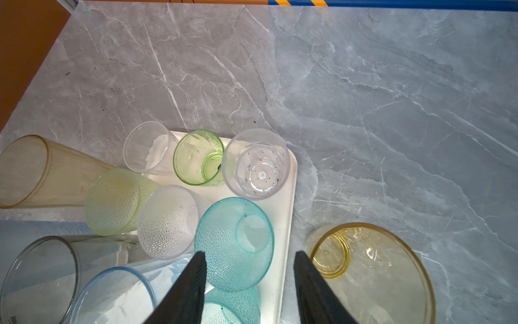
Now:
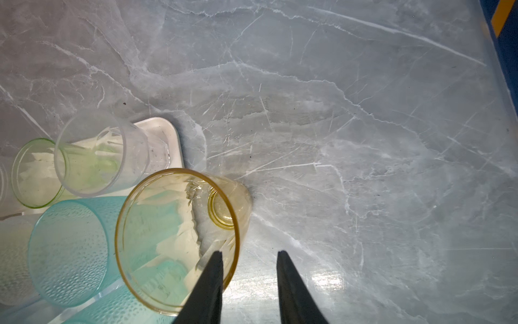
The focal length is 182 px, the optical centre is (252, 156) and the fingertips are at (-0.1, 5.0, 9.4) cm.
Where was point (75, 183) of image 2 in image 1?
[231, 181]
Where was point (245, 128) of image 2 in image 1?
[358, 189]
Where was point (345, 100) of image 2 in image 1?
[469, 208]
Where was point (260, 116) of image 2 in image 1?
[376, 185]
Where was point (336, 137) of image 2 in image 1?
[451, 238]
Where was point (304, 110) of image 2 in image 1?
[422, 199]
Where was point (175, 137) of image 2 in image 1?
[295, 169]
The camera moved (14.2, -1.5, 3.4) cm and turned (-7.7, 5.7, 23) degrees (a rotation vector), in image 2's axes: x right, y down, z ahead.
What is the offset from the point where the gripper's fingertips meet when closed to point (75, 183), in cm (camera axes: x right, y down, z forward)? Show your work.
Match in image 1: (231, 181)
Lens distortion: small
Corrected for the turn = (231, 181) rotated by (7.7, -5.7, -23) degrees = (220, 167)
Disparity in x = 220 − 75 = 145 px
Pixels from centre = 220 − 252 = -32 px
Depth = (focal length × move right − pixels from centre × move ahead) / disparity = (182 × 14.2 − (-32) × 3.4) / 145 = (2584.4 − (-108.8)) / 145 = 2693.2 / 145 = 18.6 cm
Right of the camera ≈ -18.1 cm
Down from the camera ≈ 2.6 cm
From the fingertips = (right, down, depth) − fingertips = (-18.1, 2.6, 18.6) − (-0.1, 5.0, 9.4) = (-18.0, -2.4, 9.2) cm
Is that point where the fingertips would close? no
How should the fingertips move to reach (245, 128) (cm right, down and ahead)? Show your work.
Match in image 1: (358, 189)
Lens distortion: small
Corrected for the turn = (358, 189) rotated by (7.7, -5.7, -23) degrees = (335, 126)
Disparity in x = 335 − 245 = 90 px
Pixels from centre = 335 − 252 = 83 px
Depth = (focal length × move right − pixels from centre × move ahead) / disparity = (182 × 14.2 − 83 × 3.4) / 90 = (2584.4 − 282.2) / 90 = 2302.2 / 90 = 25.6 cm
Right of the camera ≈ -1.1 cm
Down from the camera ≈ -3.7 cm
From the fingertips = (right, down, depth) − fingertips = (-1.1, -3.7, 25.6) − (-0.1, 5.0, 9.4) = (-1.0, -8.7, 16.2) cm
Is that point where the fingertips would close? no
